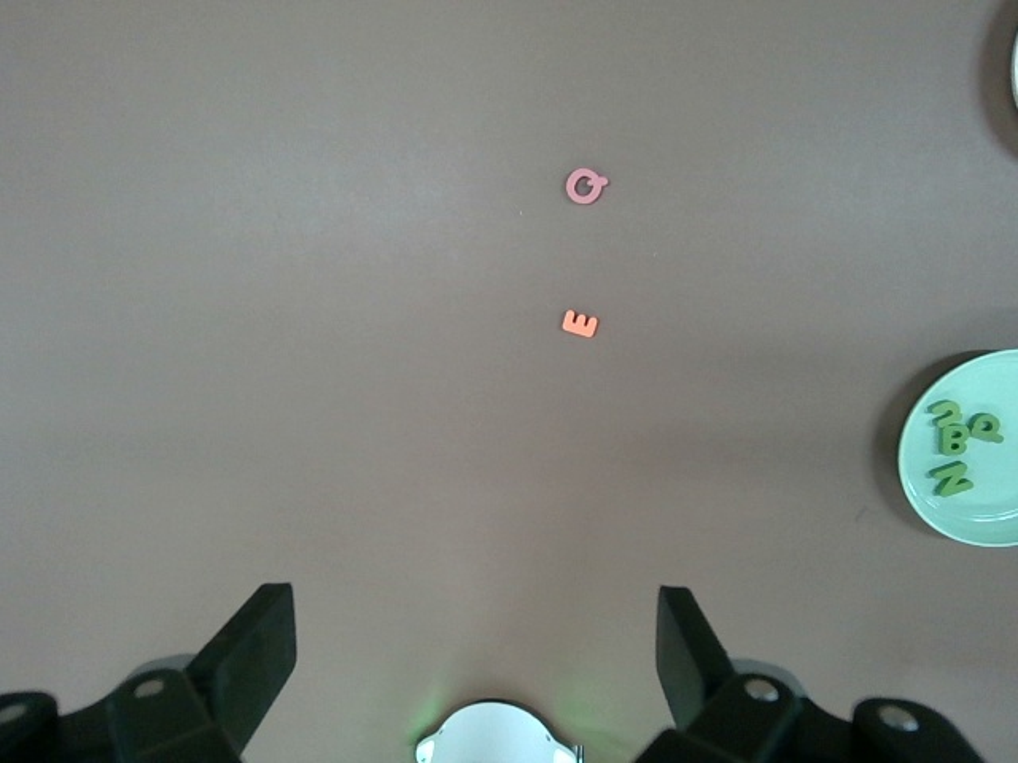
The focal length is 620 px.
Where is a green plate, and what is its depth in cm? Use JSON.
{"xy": [994, 509], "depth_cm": 62.2}
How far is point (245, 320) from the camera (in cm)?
65.0
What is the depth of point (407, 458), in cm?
66.7
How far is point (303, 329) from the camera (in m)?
0.647
